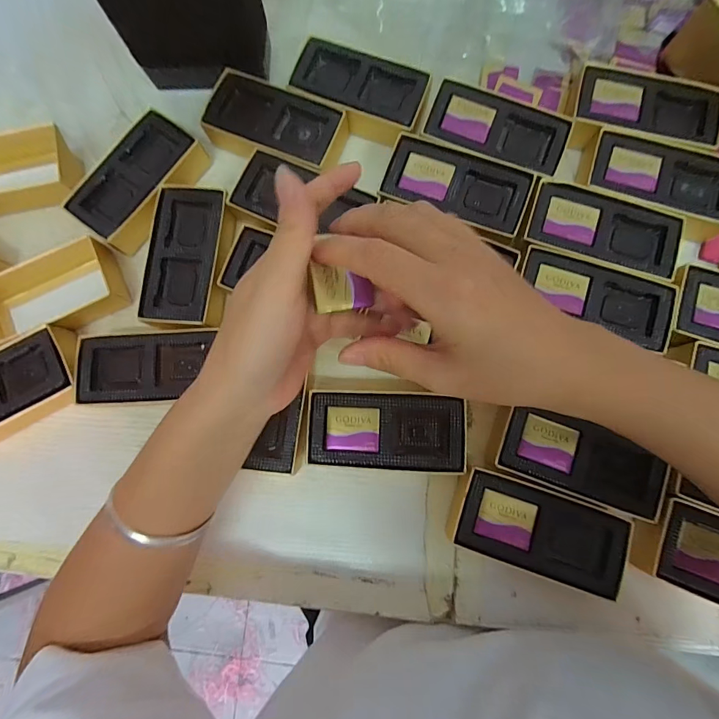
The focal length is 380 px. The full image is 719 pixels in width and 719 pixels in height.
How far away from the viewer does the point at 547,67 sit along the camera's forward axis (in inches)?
13.64

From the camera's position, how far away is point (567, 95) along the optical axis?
1.102 ft

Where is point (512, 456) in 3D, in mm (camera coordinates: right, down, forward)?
(110, 70, 274)

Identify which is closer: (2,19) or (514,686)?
(514,686)

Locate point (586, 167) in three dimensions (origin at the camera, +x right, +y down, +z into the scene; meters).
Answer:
(0.182, -0.154, 0.306)

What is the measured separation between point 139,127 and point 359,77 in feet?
0.626

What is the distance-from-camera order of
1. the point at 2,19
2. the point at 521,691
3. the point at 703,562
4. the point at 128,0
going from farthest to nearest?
the point at 2,19 > the point at 128,0 > the point at 703,562 > the point at 521,691

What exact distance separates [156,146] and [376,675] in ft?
1.380

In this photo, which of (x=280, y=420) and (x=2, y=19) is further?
(x=2, y=19)

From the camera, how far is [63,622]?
20.8 cm

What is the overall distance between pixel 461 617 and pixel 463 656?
0.182 ft

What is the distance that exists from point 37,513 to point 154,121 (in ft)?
1.131

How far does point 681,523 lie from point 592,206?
0.788 ft

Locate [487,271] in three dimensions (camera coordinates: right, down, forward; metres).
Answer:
(0.056, -0.038, 0.166)

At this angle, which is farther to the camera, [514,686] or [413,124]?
[413,124]

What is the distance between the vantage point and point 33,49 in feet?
1.115

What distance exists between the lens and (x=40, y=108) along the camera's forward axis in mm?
361

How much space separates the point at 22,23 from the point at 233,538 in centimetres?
47.1

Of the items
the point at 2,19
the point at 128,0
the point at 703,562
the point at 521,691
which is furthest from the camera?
the point at 2,19

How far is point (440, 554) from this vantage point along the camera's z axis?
0.962 feet

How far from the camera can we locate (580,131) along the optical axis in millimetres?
309

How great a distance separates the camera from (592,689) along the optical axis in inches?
7.82

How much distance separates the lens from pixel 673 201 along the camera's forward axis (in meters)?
0.308
